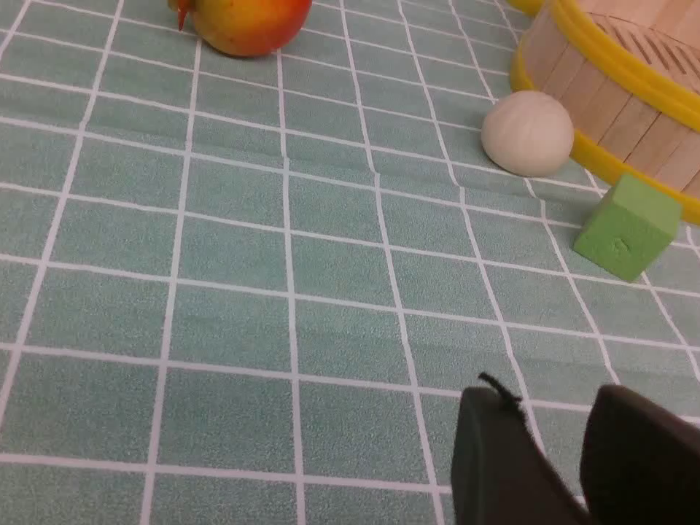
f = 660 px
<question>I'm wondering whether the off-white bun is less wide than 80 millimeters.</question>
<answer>yes</answer>
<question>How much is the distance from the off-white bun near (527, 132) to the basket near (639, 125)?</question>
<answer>~69 millimeters</answer>
